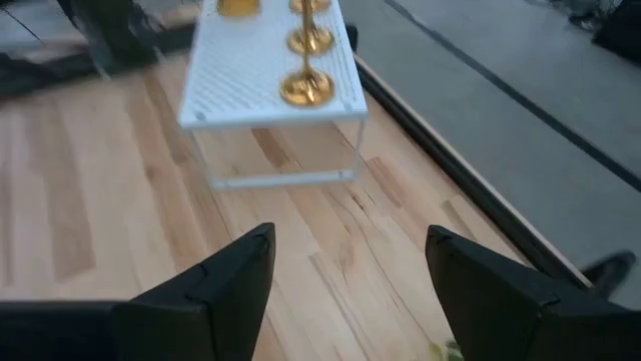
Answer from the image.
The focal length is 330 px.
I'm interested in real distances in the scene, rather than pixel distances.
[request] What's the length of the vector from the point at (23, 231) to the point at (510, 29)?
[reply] Somewhere around 285.4 cm.
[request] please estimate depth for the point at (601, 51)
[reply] Approximately 218.8 cm.
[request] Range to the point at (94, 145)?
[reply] The point at (94, 145) sits about 52.4 cm away.
